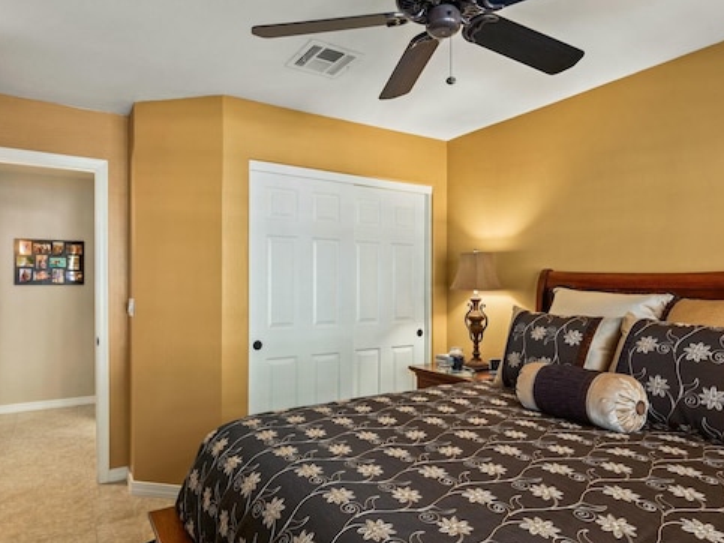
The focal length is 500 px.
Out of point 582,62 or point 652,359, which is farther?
point 582,62

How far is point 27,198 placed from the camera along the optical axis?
5.13m

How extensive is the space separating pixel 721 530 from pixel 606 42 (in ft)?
7.32

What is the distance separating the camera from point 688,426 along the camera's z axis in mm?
1751

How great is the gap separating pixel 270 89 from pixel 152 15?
0.93 meters

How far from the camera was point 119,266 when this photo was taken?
339cm

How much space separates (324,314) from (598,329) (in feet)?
6.12

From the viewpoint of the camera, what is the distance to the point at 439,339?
412cm

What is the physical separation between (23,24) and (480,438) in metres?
2.63

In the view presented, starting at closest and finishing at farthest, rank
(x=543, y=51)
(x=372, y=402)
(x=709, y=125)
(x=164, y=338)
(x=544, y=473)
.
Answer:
(x=544, y=473), (x=543, y=51), (x=372, y=402), (x=709, y=125), (x=164, y=338)

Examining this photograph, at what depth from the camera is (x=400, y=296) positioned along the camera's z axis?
12.9 ft

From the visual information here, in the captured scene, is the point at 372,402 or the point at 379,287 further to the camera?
the point at 379,287

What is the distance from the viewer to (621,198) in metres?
2.92

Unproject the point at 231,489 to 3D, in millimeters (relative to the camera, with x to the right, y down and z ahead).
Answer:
(-394, 659, 1485)

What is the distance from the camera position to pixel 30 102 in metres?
3.13

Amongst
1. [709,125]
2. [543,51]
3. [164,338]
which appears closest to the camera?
[543,51]

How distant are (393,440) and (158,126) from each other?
2.56 metres

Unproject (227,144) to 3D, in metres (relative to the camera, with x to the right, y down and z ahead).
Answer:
(-0.85, -0.79, 3.17)

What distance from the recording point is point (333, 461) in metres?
1.44

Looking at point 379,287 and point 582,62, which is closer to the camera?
point 582,62

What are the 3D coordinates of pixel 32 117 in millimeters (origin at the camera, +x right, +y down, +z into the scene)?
(-2060, -956, 3137)

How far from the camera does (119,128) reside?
3.43 m

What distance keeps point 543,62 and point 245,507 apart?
182 centimetres
